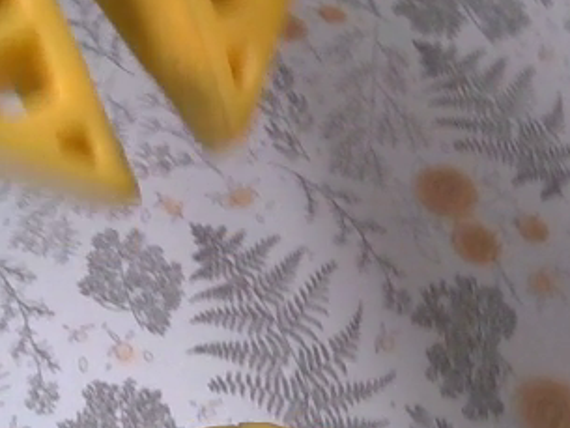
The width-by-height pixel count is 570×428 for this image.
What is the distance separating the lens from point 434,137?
499 millimetres

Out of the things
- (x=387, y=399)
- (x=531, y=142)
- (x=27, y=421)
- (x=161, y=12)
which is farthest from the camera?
(x=531, y=142)

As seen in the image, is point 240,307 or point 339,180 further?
point 339,180

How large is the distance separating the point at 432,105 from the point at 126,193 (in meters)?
0.428

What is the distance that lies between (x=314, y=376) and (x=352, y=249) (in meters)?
0.084

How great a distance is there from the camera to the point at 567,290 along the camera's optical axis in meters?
0.441

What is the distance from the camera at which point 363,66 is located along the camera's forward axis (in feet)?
1.747

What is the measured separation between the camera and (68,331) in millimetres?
397

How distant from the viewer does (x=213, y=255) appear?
1.419ft

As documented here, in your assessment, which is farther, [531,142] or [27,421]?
[531,142]

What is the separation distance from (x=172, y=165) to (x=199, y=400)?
156 mm

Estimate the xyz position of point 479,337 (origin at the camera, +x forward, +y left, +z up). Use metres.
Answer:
(0.419, -0.108, -0.068)

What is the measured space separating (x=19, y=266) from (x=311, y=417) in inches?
7.34

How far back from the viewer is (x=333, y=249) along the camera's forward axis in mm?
443

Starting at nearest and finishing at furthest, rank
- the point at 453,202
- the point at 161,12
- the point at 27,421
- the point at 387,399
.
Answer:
the point at 161,12, the point at 27,421, the point at 387,399, the point at 453,202

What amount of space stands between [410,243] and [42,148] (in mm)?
363

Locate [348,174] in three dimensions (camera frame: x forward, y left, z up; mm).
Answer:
(475, -40, 26)

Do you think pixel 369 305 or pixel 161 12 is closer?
pixel 161 12

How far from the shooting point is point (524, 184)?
0.483 metres

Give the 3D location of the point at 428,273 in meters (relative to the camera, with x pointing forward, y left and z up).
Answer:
(0.439, -0.084, -0.035)

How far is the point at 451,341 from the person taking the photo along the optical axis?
0.416 meters

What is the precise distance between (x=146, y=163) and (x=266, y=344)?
5.68 inches

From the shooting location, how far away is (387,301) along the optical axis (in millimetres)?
426
